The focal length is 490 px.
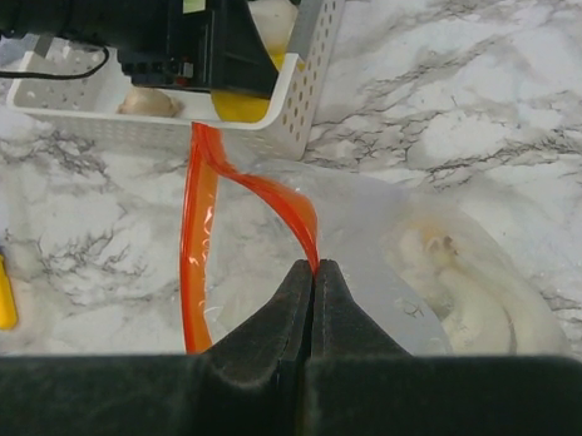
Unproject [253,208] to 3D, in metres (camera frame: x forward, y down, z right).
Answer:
(0.442, -0.008, -0.032)

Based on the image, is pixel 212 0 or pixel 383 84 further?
pixel 383 84

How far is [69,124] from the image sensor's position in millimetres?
500

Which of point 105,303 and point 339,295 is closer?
point 339,295

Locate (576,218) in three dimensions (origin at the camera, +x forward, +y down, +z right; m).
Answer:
(0.332, 0.001, 0.203)

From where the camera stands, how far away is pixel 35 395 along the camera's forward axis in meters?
0.035

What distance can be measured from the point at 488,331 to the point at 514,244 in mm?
66

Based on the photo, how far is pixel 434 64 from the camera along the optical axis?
1.349 feet

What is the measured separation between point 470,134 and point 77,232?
39.3 centimetres

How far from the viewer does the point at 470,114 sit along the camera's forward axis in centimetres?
38.6

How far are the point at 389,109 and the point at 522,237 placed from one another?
154 mm

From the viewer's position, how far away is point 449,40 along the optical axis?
0.412 metres

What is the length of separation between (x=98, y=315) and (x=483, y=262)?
0.349m

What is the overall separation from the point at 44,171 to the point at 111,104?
0.105 metres

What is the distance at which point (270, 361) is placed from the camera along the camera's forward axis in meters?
0.078

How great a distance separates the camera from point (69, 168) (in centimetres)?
55.1

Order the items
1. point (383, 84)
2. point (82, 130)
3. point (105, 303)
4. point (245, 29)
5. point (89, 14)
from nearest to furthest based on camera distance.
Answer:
point (89, 14) → point (245, 29) → point (383, 84) → point (105, 303) → point (82, 130)

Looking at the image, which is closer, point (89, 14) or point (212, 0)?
point (89, 14)

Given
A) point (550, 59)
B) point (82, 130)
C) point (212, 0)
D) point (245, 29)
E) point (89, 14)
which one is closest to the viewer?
point (89, 14)

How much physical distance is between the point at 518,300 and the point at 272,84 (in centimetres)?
24.1

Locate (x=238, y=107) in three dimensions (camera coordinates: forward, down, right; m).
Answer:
(0.402, -0.090, -0.041)

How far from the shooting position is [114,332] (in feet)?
1.522

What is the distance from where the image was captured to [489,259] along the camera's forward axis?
0.346 m
